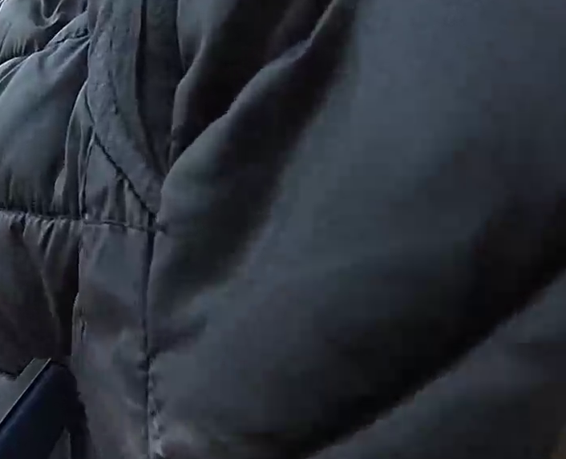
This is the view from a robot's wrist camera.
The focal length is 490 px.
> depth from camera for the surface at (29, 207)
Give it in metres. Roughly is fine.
0.09 meters, roughly.
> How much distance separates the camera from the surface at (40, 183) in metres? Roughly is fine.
I'd estimate 0.09 meters.
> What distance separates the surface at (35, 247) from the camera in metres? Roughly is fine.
Maybe 0.09 meters.
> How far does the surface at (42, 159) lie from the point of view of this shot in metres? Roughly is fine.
Maybe 0.09 meters.
